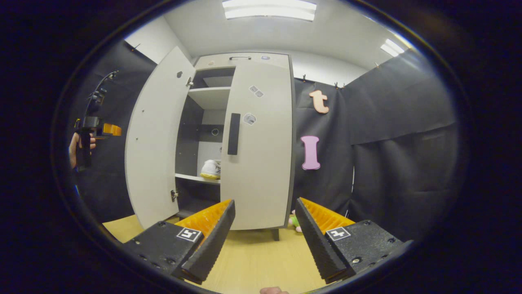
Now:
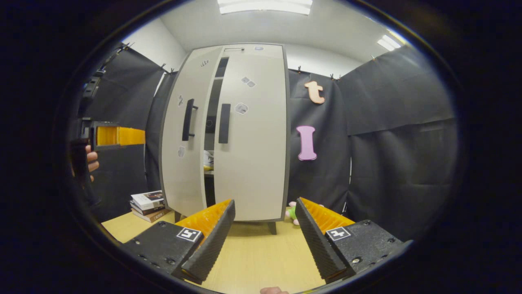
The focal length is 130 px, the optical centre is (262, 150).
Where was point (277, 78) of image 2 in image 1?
[283, 87]
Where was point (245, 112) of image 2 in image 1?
[253, 123]
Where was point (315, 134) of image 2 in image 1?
[319, 144]
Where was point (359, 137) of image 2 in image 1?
[362, 147]
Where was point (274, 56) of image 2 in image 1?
[280, 65]
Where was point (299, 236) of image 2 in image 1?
[301, 241]
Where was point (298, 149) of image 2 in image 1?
[302, 159]
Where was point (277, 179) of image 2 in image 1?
[282, 189]
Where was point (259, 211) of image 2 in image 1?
[263, 219]
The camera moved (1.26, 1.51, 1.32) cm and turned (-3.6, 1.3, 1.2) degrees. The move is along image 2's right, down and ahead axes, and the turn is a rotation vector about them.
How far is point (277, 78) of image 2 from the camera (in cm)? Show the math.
Match in image 1: (283, 87)
Lens distortion: too large to triangulate
Depth ≈ 47.4 cm
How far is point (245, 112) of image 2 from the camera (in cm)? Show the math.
Match in image 1: (253, 123)
Lens distortion: too large to triangulate
Depth ≈ 43.9 cm
